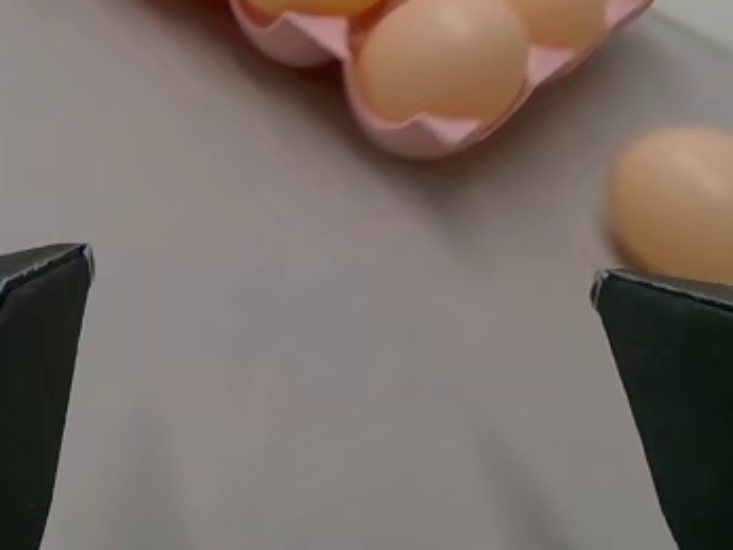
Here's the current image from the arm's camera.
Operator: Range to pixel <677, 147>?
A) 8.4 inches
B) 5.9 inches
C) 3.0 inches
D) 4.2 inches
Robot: A
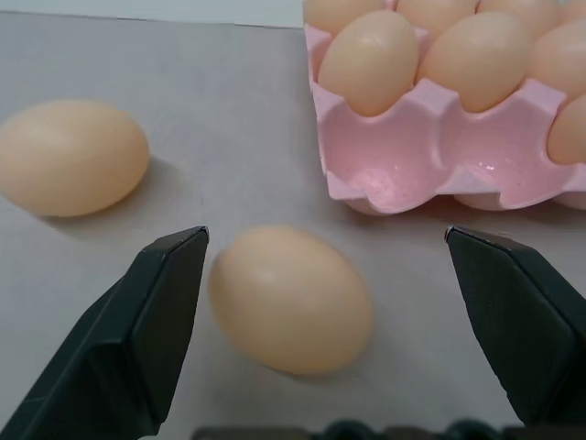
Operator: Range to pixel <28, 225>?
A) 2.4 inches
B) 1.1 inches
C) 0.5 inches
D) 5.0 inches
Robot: D
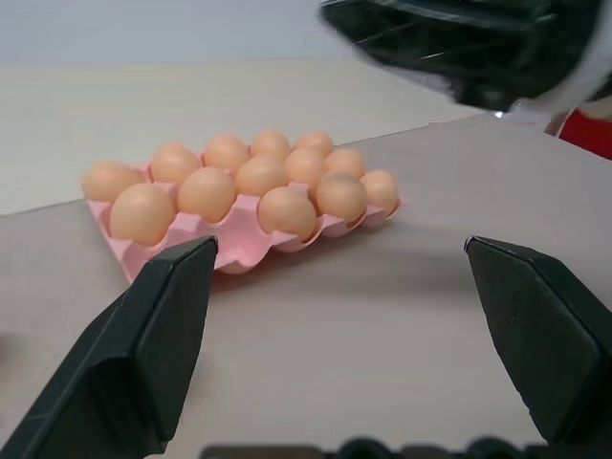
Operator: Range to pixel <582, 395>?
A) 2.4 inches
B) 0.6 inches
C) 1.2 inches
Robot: A
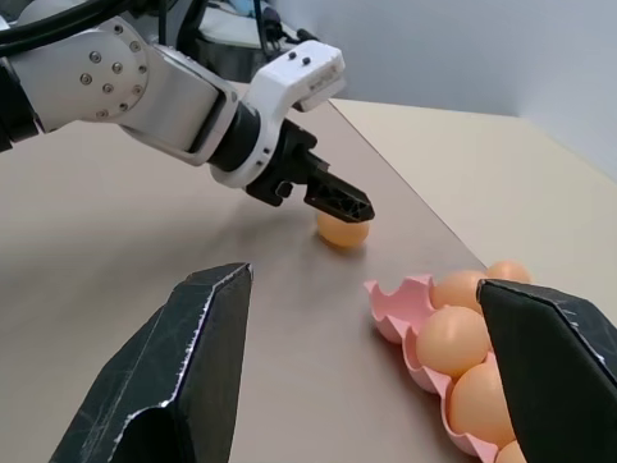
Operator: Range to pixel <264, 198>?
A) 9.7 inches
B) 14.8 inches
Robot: B
